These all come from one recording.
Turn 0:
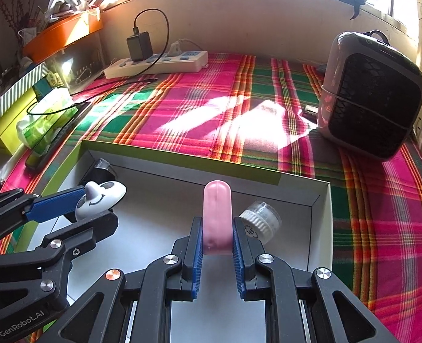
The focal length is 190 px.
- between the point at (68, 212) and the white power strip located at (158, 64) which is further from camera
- The white power strip located at (158, 64)
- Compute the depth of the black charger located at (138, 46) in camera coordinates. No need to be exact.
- 13 inches
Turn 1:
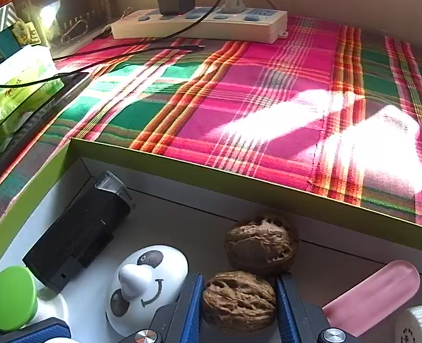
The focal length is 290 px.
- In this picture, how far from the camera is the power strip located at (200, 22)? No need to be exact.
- 13 inches
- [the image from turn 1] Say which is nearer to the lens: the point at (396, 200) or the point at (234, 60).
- The point at (396, 200)
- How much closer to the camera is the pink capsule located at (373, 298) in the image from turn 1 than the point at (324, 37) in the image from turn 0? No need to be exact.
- 8 inches
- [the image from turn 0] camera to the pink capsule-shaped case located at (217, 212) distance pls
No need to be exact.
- 4 inches
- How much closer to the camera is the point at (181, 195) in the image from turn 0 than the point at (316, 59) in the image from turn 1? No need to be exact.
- 5 inches
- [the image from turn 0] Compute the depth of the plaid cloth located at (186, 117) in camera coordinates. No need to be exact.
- 9 inches
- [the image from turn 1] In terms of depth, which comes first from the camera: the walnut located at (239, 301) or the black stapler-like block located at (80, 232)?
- The walnut
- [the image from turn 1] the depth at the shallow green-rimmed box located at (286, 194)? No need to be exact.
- 5 inches
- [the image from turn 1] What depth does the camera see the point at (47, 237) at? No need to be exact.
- 5 inches
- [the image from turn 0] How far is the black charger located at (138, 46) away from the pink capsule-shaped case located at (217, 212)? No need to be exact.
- 16 inches
